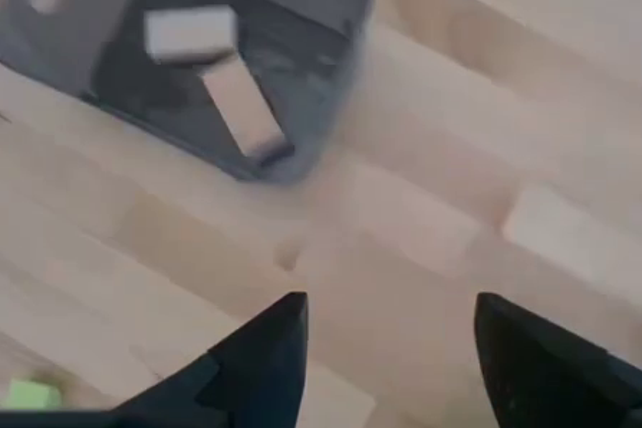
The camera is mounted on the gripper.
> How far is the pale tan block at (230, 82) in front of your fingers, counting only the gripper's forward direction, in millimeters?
Estimated 225 mm.
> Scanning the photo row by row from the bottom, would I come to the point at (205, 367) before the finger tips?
Yes.
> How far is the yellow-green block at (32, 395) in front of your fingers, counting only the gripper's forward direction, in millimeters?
Estimated 168 mm.
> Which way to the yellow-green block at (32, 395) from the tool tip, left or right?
I'm going with left.
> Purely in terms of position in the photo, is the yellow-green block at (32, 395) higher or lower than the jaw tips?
The yellow-green block at (32, 395) is lower in the photo.
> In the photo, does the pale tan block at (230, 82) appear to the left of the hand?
Yes.
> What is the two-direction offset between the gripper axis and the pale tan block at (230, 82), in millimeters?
Shift 90 mm to the left and 40 mm up.
